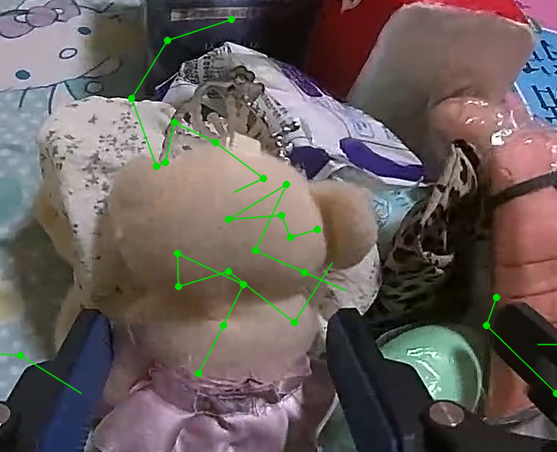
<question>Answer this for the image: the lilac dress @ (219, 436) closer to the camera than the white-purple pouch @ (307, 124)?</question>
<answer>Yes.</answer>
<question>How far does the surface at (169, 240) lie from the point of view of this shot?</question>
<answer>9.8 cm.</answer>
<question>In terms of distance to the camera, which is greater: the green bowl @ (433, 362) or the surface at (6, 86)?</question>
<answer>The surface at (6, 86).</answer>
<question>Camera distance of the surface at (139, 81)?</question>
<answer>20.9 cm.</answer>
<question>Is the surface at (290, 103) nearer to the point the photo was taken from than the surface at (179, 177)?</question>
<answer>No.</answer>
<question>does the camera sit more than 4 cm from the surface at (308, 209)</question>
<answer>Yes.</answer>
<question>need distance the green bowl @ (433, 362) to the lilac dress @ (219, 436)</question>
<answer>7.0 cm.</answer>
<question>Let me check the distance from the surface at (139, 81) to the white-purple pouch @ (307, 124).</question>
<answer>11.0 cm.</answer>
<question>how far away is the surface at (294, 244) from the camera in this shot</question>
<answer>10.2 cm.</answer>
